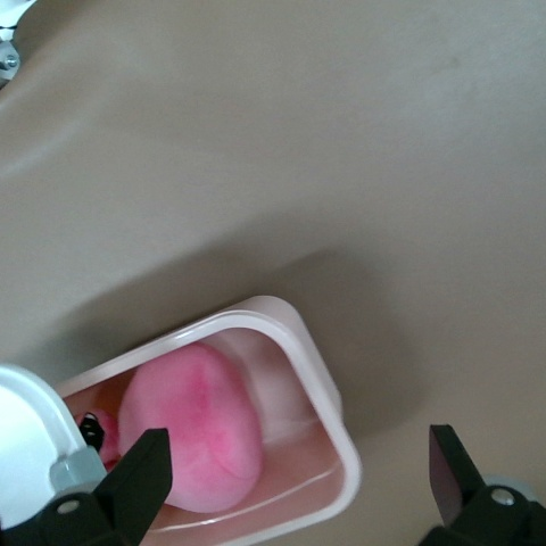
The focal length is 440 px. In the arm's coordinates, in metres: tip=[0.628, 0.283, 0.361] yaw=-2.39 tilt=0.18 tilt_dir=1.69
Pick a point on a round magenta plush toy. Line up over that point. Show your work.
Round magenta plush toy: at (189, 391)
Where the gripper would land: (350, 247)
Error right in the image ~ -0.154 m
Error up in the image ~ -0.122 m
Image right, in the arm's axes = (cos(yaw), sin(yaw)) = (cos(-2.39), sin(-2.39)) = (-0.731, -0.683)
Image up, in the arm's axes = (-sin(yaw), cos(yaw)) = (0.683, -0.731)
Move = error right * image right + error up * image up = -0.154 * (-0.731, -0.683) + (-0.122) * (0.683, -0.731) = (0.029, 0.194) m
Target = tip + move = (0.628, 0.283) + (0.029, 0.194) = (0.657, 0.477) m
Distance to move = sqrt(0.029**2 + 0.194**2) = 0.196 m
Lined up before moving (within 0.02 m)? 0.196 >= 0.02, so no
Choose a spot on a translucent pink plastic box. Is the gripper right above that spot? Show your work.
Translucent pink plastic box: at (308, 484)
Where the gripper would land: (350, 247)
Error right in the image ~ -0.038 m
Error up in the image ~ -0.234 m
Image right, in the arm's axes = (cos(yaw), sin(yaw)) = (cos(-2.39), sin(-2.39)) = (-0.731, -0.683)
Image up, in the arm's axes = (-sin(yaw), cos(yaw)) = (0.683, -0.731)
Move = error right * image right + error up * image up = -0.038 * (-0.731, -0.683) + (-0.234) * (0.683, -0.731) = (-0.132, 0.197) m
Target = tip + move = (0.628, 0.283) + (-0.132, 0.197) = (0.496, 0.480) m
Distance to move = sqrt((-0.132)**2 + 0.197**2) = 0.237 m
Lined up (within 0.02 m)? 0.237 >= 0.02, so no
